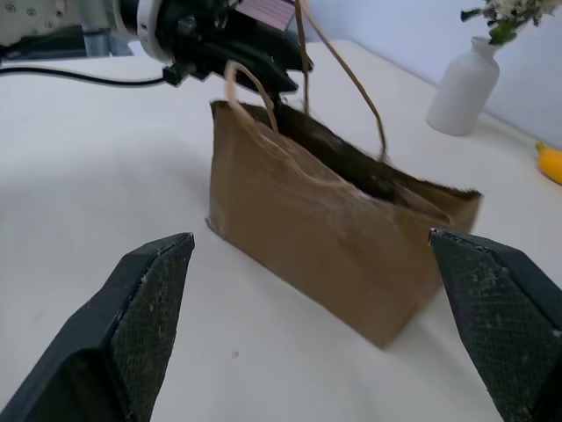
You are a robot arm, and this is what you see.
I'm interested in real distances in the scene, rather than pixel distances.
Say how far point [400, 341] is from point [216, 192]. Roughly is fine. Tell me briefly. About 19 centimeters apart.
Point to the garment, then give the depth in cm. I don't see the garment anywhere in the frame.
At which pixel can you see the bag, and how far away, in cm? [325, 238], 24 centimeters
